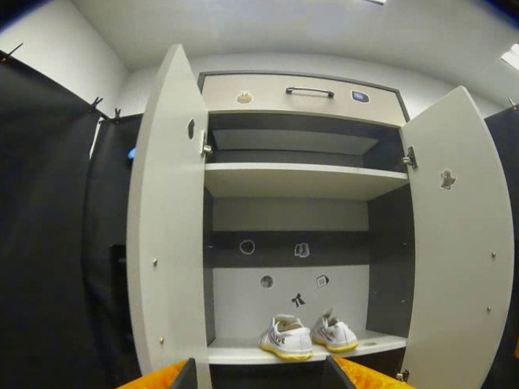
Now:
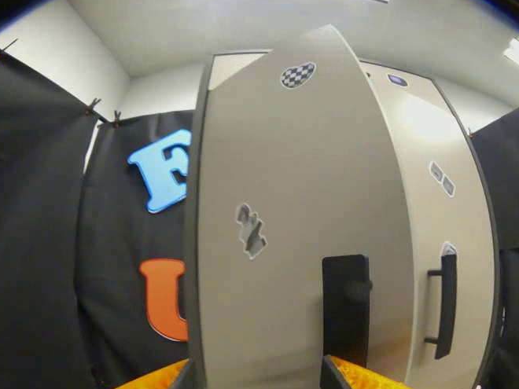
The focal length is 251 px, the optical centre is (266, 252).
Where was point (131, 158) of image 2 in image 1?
[131, 152]
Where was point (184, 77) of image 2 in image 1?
hidden
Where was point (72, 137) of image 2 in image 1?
[77, 135]
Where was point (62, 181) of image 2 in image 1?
[69, 175]
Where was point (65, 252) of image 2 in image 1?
[73, 239]
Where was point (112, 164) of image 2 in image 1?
[114, 158]
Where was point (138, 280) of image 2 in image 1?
hidden
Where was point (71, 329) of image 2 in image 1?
[78, 307]
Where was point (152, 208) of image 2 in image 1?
hidden
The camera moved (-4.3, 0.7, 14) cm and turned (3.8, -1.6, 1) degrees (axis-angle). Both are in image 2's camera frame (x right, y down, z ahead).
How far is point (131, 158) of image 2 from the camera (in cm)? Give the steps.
Same point in image 1: (131, 152)
Lens distortion: too large to triangulate
Depth by eye ≈ 91.4 cm
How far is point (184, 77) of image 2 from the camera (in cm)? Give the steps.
Same point in image 1: hidden, so can't triangulate
Depth by eye ≈ 150.7 cm
